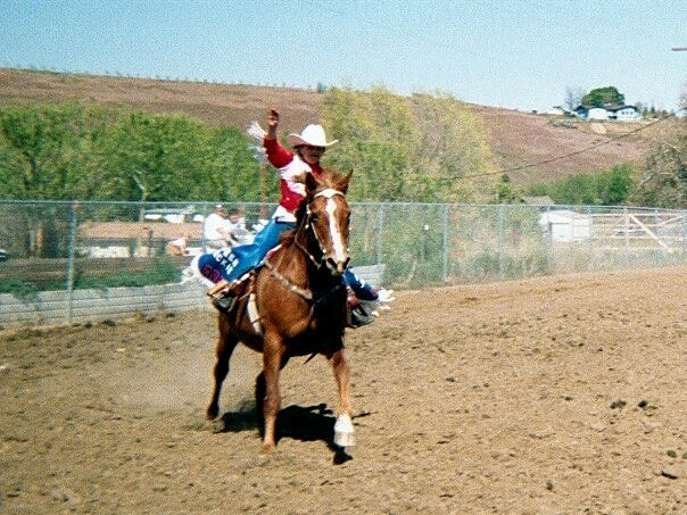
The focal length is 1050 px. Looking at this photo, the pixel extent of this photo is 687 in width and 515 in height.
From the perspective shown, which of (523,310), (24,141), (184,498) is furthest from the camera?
(24,141)

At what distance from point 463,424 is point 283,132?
67674 millimetres

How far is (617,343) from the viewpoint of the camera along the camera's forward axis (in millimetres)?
12659

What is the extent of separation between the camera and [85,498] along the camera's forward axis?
715cm

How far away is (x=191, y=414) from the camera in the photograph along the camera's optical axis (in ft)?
34.7

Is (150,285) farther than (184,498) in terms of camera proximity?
Yes

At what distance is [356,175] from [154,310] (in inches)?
820

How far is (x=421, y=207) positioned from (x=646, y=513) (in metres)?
21.1

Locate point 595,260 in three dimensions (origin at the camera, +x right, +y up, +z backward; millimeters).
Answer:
(7938, -110, -33296)

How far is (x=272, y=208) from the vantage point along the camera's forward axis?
23.4 metres

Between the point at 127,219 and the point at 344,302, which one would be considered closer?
the point at 344,302

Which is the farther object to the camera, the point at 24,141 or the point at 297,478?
the point at 24,141

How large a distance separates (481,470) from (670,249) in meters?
31.5

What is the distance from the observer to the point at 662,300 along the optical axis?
54.8 feet

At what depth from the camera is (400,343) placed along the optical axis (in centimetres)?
1457

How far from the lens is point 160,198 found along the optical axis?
121 feet

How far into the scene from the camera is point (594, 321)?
1478 cm

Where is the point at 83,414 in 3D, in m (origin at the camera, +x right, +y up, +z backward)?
(-2.52, -1.52, -10.10)

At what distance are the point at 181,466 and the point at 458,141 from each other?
49685 millimetres

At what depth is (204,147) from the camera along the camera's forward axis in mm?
37749

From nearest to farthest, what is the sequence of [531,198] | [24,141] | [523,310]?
[523,310] → [24,141] → [531,198]

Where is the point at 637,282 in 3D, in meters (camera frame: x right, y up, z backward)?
(6.27, -0.54, -22.54)

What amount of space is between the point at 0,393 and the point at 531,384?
564cm
